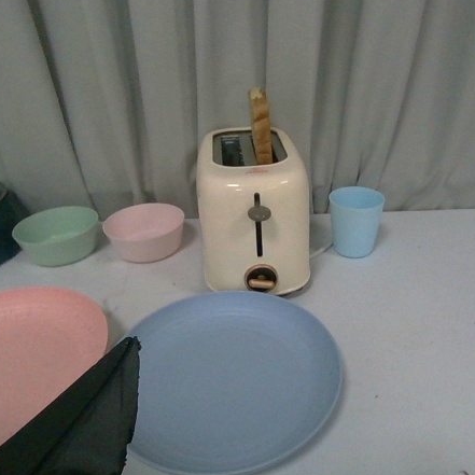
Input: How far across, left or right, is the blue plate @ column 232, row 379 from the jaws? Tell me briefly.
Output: Roughly 4 cm to the left.
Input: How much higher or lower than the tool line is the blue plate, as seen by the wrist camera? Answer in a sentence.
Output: Shift 26 cm down to line up.
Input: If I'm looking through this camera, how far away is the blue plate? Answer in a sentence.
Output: I'd estimate 43 cm.
